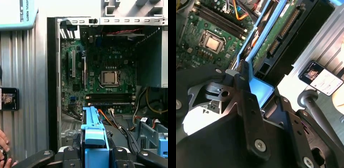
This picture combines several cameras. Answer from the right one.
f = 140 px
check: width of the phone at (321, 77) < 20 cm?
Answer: yes
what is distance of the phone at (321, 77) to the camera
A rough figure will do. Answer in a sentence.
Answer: Along the camera's viewing axis, the phone at (321, 77) is 20 in out.
